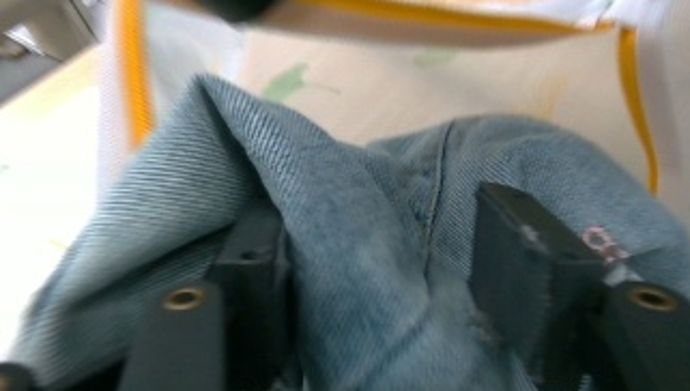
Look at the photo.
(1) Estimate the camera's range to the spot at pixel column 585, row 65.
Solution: It's about 12.1 inches away.
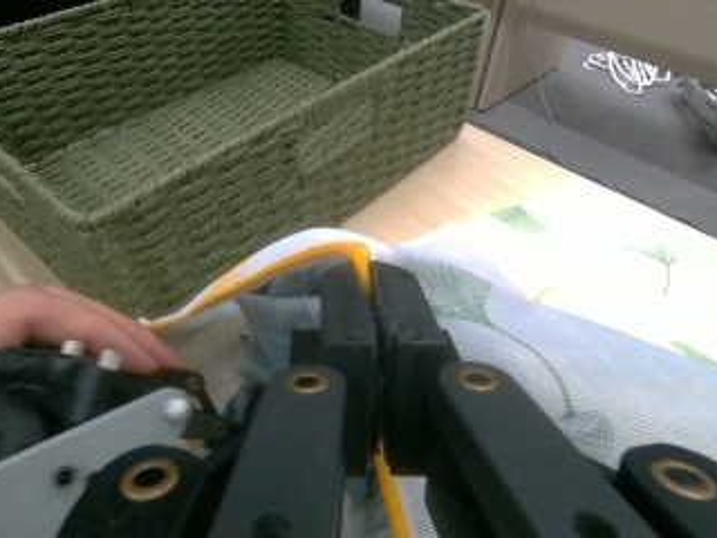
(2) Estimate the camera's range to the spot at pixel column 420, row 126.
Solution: It's about 16.8 inches away.
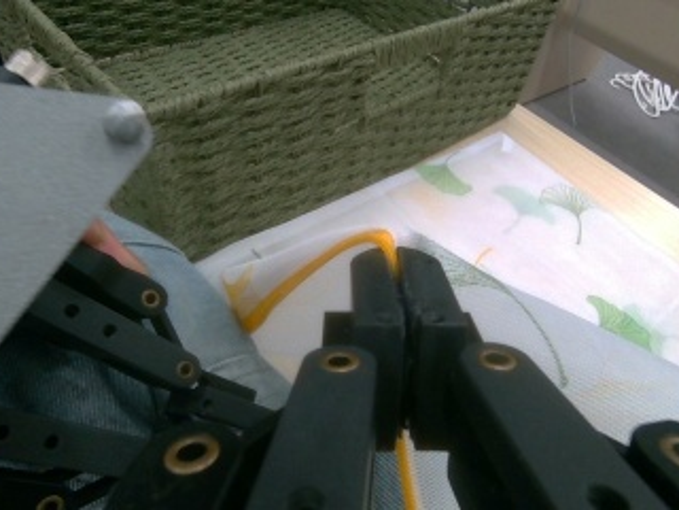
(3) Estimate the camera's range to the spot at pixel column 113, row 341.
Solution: It's about 4.8 inches away.
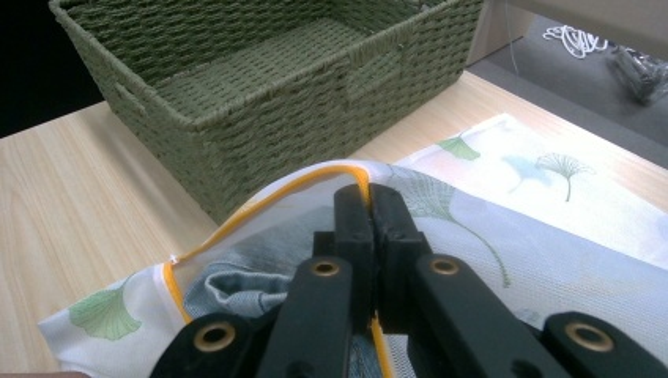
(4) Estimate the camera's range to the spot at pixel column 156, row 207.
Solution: It's about 12.5 inches away.
